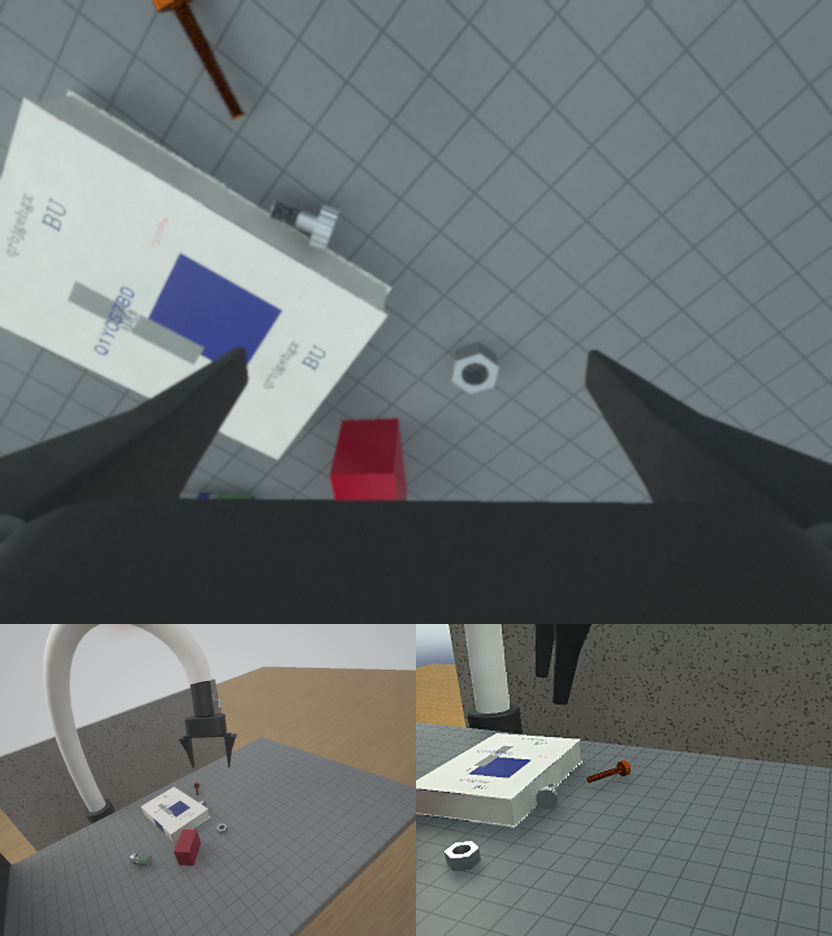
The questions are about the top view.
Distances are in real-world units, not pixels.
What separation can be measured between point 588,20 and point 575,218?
0.091 metres

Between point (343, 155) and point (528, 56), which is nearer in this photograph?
point (528, 56)

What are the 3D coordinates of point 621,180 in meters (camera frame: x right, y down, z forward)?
(0.105, -0.067, 0.264)

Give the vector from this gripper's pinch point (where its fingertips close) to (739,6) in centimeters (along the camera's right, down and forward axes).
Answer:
(14.0, -14.8, 7.4)

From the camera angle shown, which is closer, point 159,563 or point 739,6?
point 159,563

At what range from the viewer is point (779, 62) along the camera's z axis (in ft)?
0.775

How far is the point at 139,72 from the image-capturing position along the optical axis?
246 mm

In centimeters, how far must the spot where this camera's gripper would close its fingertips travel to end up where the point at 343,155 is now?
14.9

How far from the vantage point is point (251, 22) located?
234 mm

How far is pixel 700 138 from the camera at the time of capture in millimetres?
253

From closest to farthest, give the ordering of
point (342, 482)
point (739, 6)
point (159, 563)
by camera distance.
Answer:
point (159, 563)
point (739, 6)
point (342, 482)

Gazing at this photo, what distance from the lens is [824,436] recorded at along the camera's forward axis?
0.342 meters

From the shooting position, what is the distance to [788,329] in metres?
0.304

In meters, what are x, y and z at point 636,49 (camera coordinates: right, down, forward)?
(0.100, -0.118, 0.235)

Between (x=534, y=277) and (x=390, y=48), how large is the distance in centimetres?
13.9

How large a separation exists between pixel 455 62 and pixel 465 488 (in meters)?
0.278

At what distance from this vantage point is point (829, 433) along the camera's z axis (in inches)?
13.42

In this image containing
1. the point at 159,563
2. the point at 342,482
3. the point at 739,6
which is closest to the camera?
the point at 159,563

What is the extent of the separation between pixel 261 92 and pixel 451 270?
131 mm

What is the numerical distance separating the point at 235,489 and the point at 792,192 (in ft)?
1.293

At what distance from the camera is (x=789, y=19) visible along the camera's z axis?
22.8cm

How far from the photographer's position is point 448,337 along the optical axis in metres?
0.313

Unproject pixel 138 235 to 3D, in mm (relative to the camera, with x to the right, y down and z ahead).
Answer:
(-134, -37, 252)

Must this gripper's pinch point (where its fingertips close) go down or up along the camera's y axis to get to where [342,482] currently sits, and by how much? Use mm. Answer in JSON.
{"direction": "down", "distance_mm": 85}

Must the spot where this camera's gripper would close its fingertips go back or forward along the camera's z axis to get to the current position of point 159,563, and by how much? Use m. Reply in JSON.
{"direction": "back", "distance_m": 0.106}

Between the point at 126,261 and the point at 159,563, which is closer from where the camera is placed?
the point at 159,563

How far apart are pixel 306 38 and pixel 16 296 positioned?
0.651 feet
